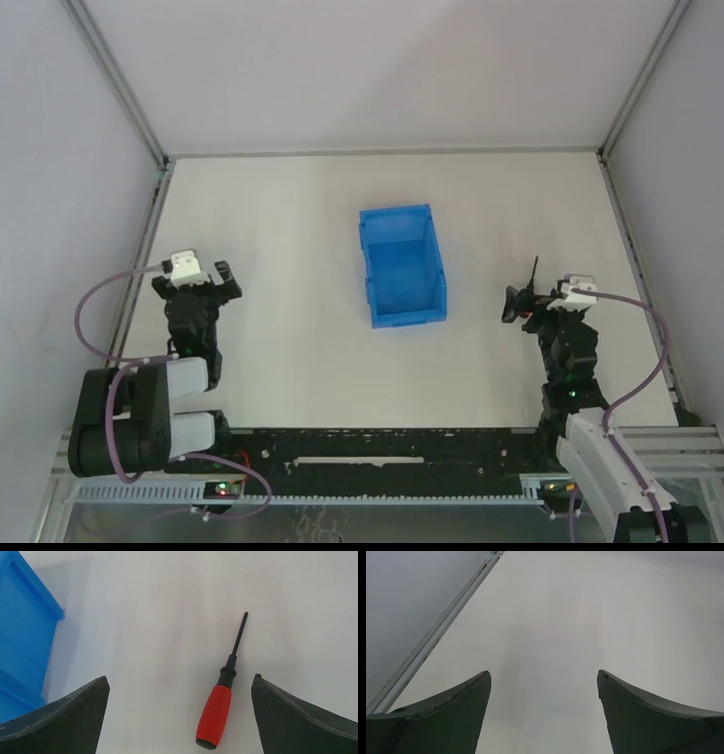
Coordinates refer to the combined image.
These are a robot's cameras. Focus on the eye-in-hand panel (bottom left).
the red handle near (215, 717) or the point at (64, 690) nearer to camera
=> the red handle near (215, 717)
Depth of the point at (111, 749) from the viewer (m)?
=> 0.241 meters
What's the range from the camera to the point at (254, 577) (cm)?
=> 34.2 centimeters
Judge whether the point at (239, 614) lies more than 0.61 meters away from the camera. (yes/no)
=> no
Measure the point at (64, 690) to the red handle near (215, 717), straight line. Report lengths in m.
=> 0.176 meters
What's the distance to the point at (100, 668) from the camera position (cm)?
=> 29.8 centimeters
